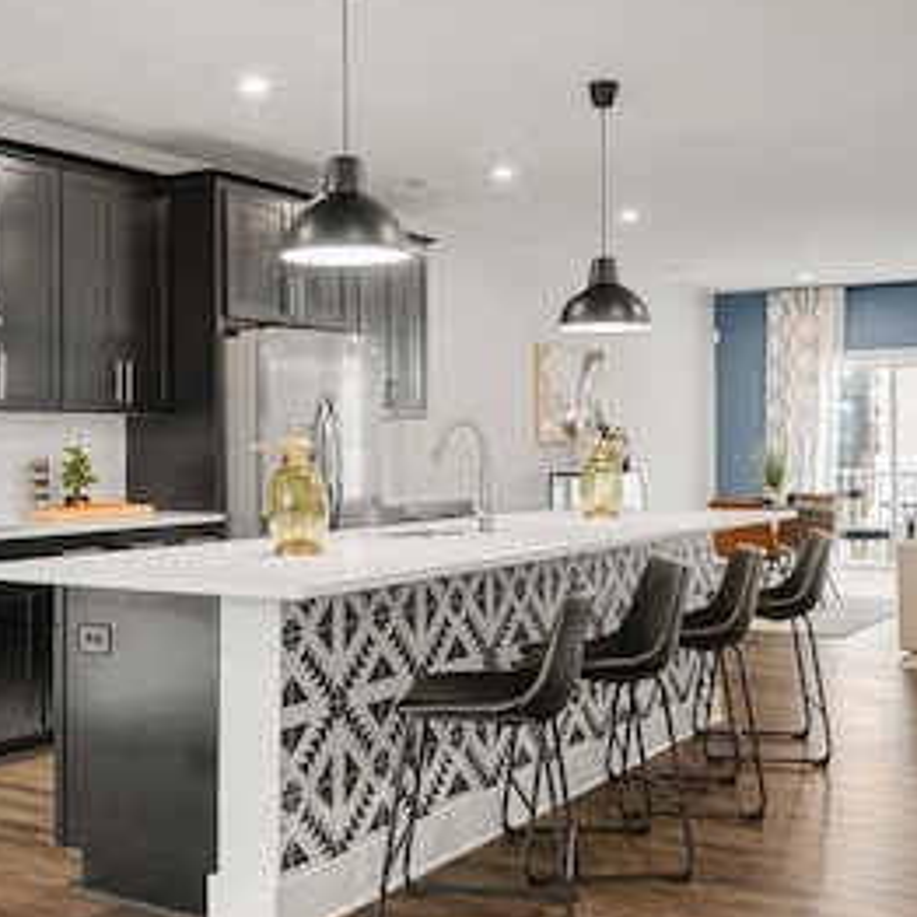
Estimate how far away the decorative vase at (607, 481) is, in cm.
544.1
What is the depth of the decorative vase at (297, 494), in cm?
380.9
